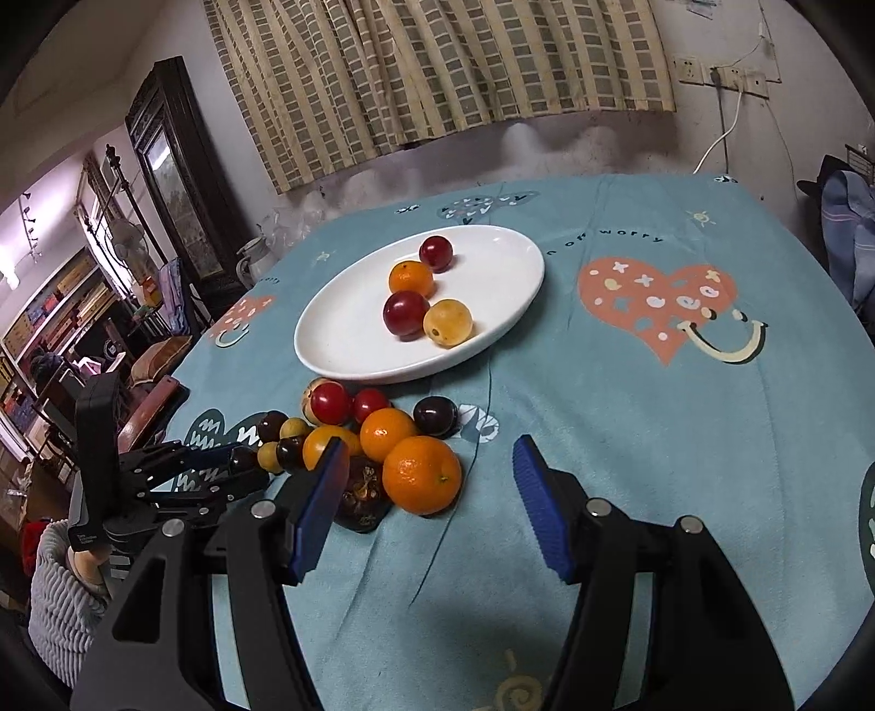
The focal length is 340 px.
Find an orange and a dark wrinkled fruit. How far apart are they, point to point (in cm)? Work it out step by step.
Orange: pixel (420, 472), depth: about 16.5 cm
Dark wrinkled fruit: pixel (362, 507), depth: about 17.5 cm
Gap across the image: about 4.3 cm
Depth gap = 17.5 - 16.5 = 1.0 cm
Distance = sqrt(gap across the image^2 + depth gap^2) = sqrt(4.3^2 + 1.0^2) = 4.4 cm
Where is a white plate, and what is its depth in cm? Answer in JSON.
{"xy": [344, 339], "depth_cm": 33.7}
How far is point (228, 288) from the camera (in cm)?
146.5
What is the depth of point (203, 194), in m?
1.13
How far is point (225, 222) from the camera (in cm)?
126.1
